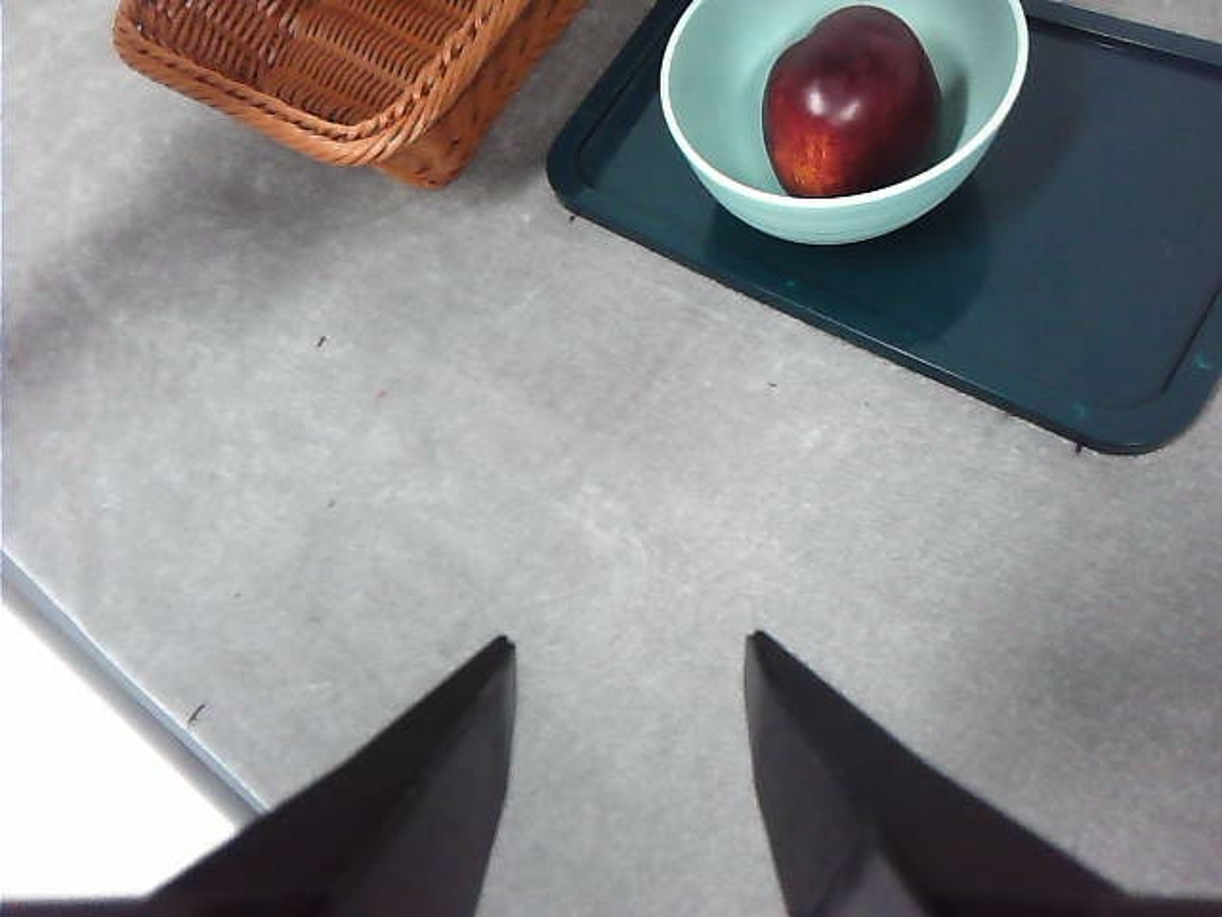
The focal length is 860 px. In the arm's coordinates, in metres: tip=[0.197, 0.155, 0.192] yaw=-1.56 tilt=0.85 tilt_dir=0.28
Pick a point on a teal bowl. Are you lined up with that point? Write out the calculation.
Teal bowl: pixel (728, 42)
Going straight down, the gripper lands at: (780, 774)
Offset right in the picture ≈ 0.005 m (measured in the arm's xy plane; from this camera angle, the point appears left of the landing spot)
Offset up in the picture ≈ 0.255 m
Picture right, in the arm's axes = (cos(yaw), sin(yaw)) = (cos(-1.56), sin(-1.56)) = (0.011, -1.000)
Picture up, in the arm's axes = (-sin(yaw), cos(yaw)) = (1.000, 0.011)
Move = offset right × picture right + offset up × picture up = 0.005 × (0.011, -1.000) + 0.255 × (1.000, 0.011) = (0.255, -0.002) m
Goal = tip + move = (0.197, 0.155) + (0.255, -0.002) = (0.452, 0.153) m
Length of the move = √(0.255² + (-0.002)²) = 0.255 m
Lined up (within 0.02 m)? 0.255 ≥ 0.02, so no
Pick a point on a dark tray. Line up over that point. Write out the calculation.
Dark tray: pixel (1054, 295)
Going straight down, the gripper lands at: (780, 774)
Offset right in the picture ≈ 0.106 m
Offset up in the picture ≈ 0.154 m
Picture right, in the arm's axes = (cos(yaw), sin(yaw)) = (cos(-1.56), sin(-1.56)) = (0.011, -1.000)
Picture up, in the arm's axes = (-sin(yaw), cos(yaw)) = (1.000, 0.011)
Move = offset right × picture right + offset up × picture up = 0.106 × (0.011, -1.000) + 0.154 × (1.000, 0.011) = (0.155, -0.104) m
Goal = tip + move = (0.197, 0.155) + (0.155, -0.104) = (0.352, 0.051) m
Length of the move = √(0.155² + (-0.104)²) = 0.187 m
Lined up already (within 0.02 m)? 0.187 ≥ 0.02, so no
